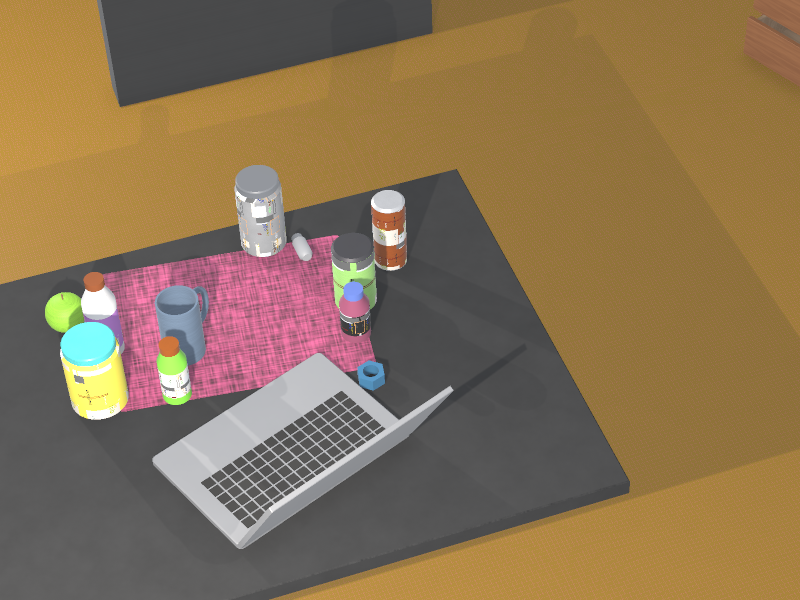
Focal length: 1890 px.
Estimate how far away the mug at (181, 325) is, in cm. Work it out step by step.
Physical size ~ 6.7 cm
Opposite edges: (158, 324), (202, 326)
Size in pixels = sqrt((202 - 158)**2 + (326 - 324)**2) = 44 px
Depth = focal length * physical size / size in pixels = 1890 * 6.7 / 44 = 287.8 cm
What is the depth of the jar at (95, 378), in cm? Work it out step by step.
Physical size ~ 14.8 cm
Opposite edges: (84, 323), (103, 418)
Size in pixels = sqrt((103 - 84)**2 + (418 - 323)**2) = 97 px
Depth = focal length * physical size / size in pixels = 1890 * 14.8 / 97 = 288.4 cm
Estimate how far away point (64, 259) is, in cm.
402.1
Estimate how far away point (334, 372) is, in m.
2.867
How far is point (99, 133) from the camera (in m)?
4.308
